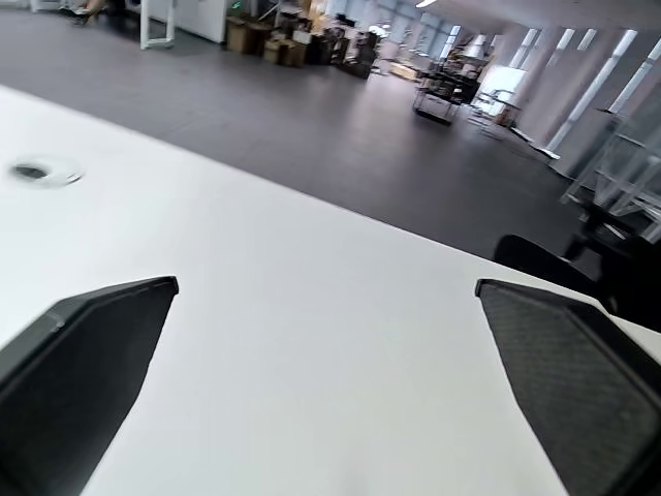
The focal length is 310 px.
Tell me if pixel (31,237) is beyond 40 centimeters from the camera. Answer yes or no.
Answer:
no
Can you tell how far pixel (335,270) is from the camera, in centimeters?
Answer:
Approximately 32.7 centimeters.
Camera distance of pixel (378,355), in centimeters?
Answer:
I'd estimate 25.8 centimeters.
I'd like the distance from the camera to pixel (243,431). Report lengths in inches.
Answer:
Pixel (243,431) sits about 7.1 inches away.
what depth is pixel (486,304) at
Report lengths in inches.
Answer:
Approximately 3.7 inches.
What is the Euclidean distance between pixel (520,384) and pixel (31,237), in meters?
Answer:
I'd say 0.312 meters.
